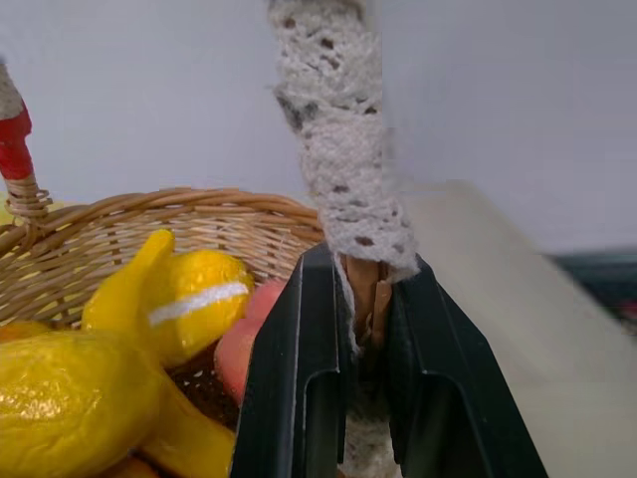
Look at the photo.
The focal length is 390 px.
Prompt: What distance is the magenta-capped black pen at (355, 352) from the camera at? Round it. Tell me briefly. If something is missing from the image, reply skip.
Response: skip

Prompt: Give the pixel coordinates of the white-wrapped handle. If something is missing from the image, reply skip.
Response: (332, 150)

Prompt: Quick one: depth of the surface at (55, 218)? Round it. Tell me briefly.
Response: Approximately 22 centimeters.

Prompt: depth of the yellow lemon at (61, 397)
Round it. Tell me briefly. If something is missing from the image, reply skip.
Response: Roughly 12 centimeters from the viewpoint.

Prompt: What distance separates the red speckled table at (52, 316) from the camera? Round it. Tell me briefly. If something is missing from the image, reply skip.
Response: skip

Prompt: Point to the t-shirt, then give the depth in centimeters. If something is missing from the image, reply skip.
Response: skip

